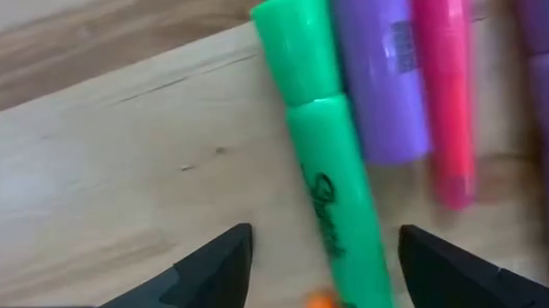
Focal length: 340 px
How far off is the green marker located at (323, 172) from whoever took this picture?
About 88mm.
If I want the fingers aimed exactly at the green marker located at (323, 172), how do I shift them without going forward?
Left 4mm, up 28mm.
